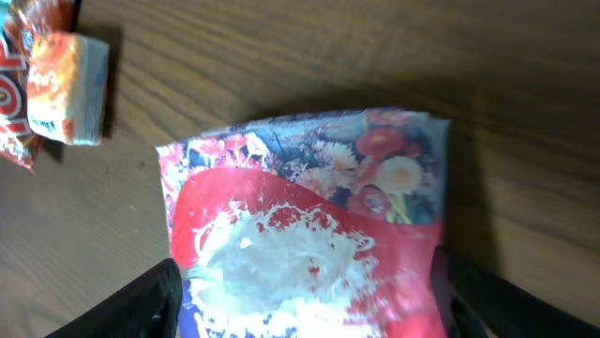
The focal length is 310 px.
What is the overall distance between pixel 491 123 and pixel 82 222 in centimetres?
29.7

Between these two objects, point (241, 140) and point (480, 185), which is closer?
point (241, 140)

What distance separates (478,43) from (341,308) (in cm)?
13.0

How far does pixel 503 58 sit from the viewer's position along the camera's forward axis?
0.14 m

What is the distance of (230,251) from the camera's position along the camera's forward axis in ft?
0.37

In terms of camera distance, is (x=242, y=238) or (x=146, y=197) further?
(x=146, y=197)

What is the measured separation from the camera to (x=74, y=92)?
202 millimetres

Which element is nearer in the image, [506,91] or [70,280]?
[506,91]

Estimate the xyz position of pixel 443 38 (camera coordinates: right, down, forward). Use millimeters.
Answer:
(70, -62, 143)

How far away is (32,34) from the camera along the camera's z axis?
221 mm

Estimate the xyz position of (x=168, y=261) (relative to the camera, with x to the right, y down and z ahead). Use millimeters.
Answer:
(-37, 27, 87)

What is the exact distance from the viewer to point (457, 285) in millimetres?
78

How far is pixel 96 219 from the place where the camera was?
244mm

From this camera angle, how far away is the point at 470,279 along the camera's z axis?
73mm

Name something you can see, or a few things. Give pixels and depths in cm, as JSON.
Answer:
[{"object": "packet", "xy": [300, 216], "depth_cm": 10.9}]

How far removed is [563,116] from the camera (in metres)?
0.13

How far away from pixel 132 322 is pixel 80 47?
20.8 cm

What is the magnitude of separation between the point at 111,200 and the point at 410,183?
228mm
